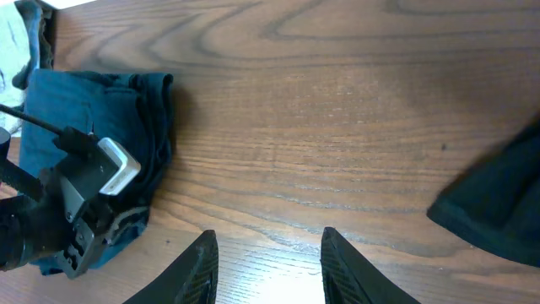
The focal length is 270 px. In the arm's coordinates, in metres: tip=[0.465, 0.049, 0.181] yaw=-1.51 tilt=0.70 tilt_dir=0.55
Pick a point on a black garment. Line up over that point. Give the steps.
Black garment: pixel (486, 208)
Where the gripper would land: (340, 218)
Gap right in the image ~ 0.115 m
Gap up in the image ~ 0.012 m
Image right, in the arm's axes = (cos(yaw), sin(yaw)) = (cos(-1.51), sin(-1.51)) = (0.061, -0.998)
Image up, in the arm's axes = (-sin(yaw), cos(yaw)) = (0.998, 0.061)
Move = gap right * image right + gap up * image up = 0.115 * (0.061, -0.998) + 0.012 * (0.998, 0.061) = (0.019, -0.114) m
Target = tip + move = (0.465, 0.049) + (0.019, -0.114) = (0.484, -0.065) m
Length of the move = sqrt(0.019**2 + (-0.114)**2) = 0.116 m
Lined up to begin with (within 0.02 m)? 0.116 >= 0.02, so no
